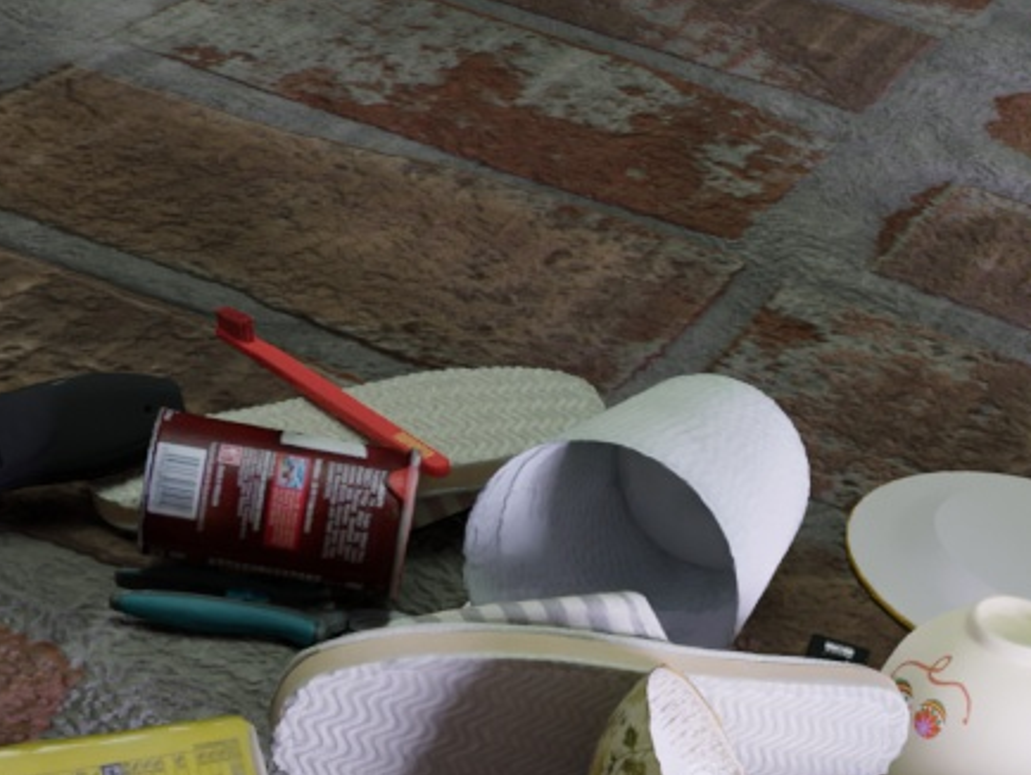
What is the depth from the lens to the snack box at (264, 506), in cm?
100.6
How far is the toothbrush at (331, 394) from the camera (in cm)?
109.9
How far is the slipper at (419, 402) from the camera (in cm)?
110.4
